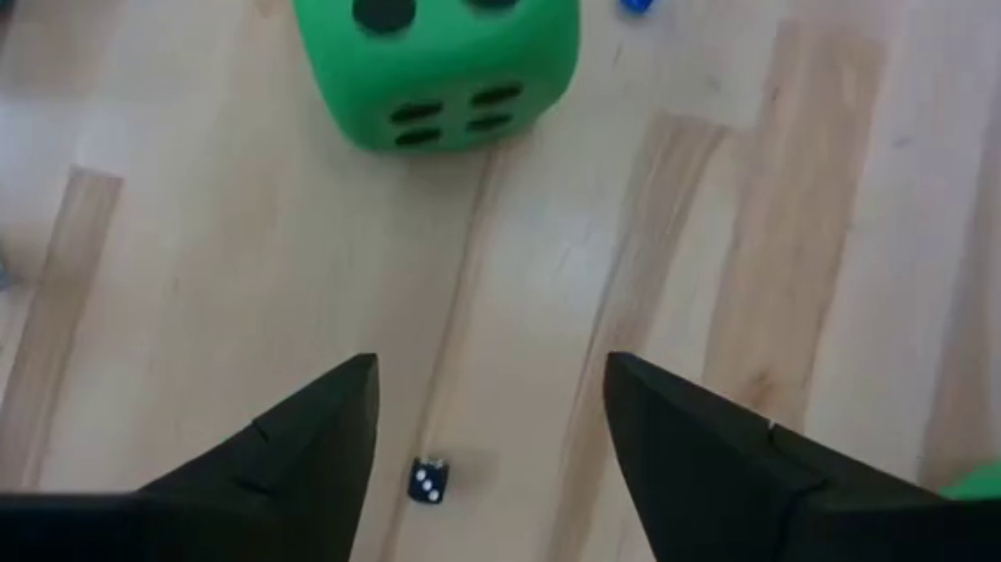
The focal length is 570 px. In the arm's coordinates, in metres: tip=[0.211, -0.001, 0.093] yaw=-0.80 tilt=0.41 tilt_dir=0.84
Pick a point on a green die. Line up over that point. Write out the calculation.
Green die: at (441, 30)
Spot straight below the gripper: (480, 340)
Error right in the image ≈ -0.010 m
Error up in the image ≈ 0.084 m
Image right, in the arm's axes = (cos(yaw), sin(yaw)) = (cos(-0.80), sin(-0.80)) = (0.697, -0.717)
Image up, in the arm's axes = (-sin(yaw), cos(yaw)) = (0.717, 0.697)
Move = error right × image right + error up × image up = -0.010 × (0.697, -0.717) + 0.084 × (0.717, 0.697) = (0.053, 0.066) m
Target = tip + move = (0.211, -0.001) + (0.053, 0.066) = (0.264, 0.065) m
Distance to move = √(0.053² + 0.066²) = 0.085 m
Lined up before moving (within 0.02 m)? 0.085 ≥ 0.02, so no
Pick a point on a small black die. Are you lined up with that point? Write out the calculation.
Small black die: at (429, 469)
Spot straight below the gripper: (480, 340)
Error right in the image ≈ -0.019 m
Error up in the image ≈ -0.048 m
Image right, in the arm's axes = (cos(yaw), sin(yaw)) = (cos(-0.80), sin(-0.80)) = (0.697, -0.717)
Image up, in the arm's axes = (-sin(yaw), cos(yaw)) = (0.717, 0.697)
Move = error right × image right + error up × image up = -0.019 × (0.697, -0.717) + (-0.048) × (0.717, 0.697) = (-0.048, -0.020) m
Target = tip + move = (0.211, -0.001) + (-0.048, -0.020) = (0.163, -0.021) m
Distance to move = √((-0.048)² + (-0.020)²) = 0.052 m
Lined up (within 0.02 m)? 0.052 ≥ 0.02, so no
